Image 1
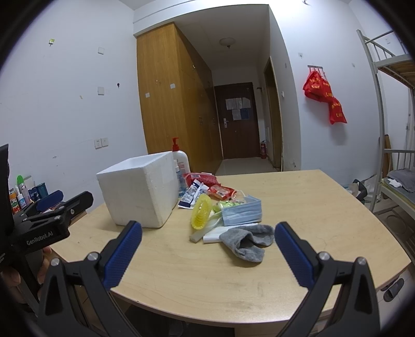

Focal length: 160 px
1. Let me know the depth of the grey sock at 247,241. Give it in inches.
10.2 in.
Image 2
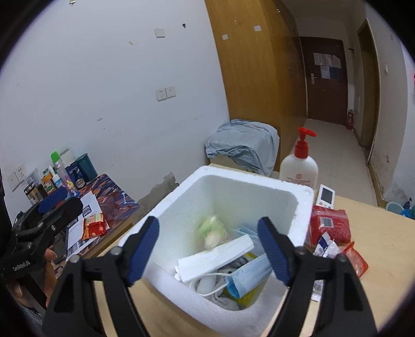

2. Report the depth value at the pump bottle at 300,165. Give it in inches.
About 10.0 in from the camera.
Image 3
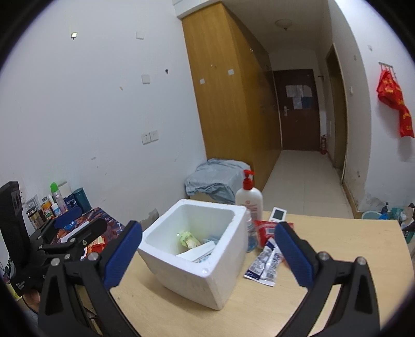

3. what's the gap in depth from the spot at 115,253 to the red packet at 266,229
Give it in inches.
Just about 12.1 in.
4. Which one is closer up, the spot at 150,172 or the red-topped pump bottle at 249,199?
The red-topped pump bottle at 249,199 is closest.
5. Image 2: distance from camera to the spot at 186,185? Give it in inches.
The spot at 186,185 sits about 8.8 in away.
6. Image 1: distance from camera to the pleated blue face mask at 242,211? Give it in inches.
About 13.4 in from the camera.
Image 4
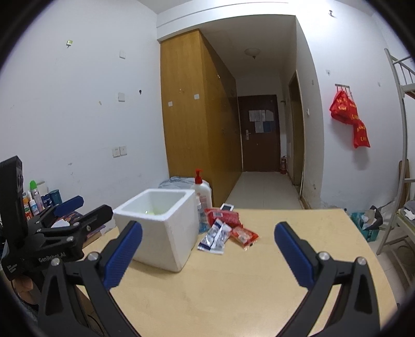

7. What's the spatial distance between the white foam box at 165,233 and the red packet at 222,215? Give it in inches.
The distance is about 9.7 in.
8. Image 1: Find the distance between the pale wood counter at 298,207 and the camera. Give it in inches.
14.2 in from the camera.
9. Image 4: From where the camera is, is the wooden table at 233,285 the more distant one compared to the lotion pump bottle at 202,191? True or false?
false
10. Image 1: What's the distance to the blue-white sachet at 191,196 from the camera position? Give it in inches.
Estimated at 19.1 in.
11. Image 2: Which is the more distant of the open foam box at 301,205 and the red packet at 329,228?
I'd go with the red packet.
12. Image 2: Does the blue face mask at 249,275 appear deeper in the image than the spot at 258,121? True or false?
false
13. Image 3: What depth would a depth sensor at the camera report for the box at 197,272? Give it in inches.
The depth is 7.6 in.
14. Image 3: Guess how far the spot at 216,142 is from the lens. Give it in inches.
Looks like 72.0 in.
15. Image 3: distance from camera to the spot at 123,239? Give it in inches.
Somewhere near 3.2 in.
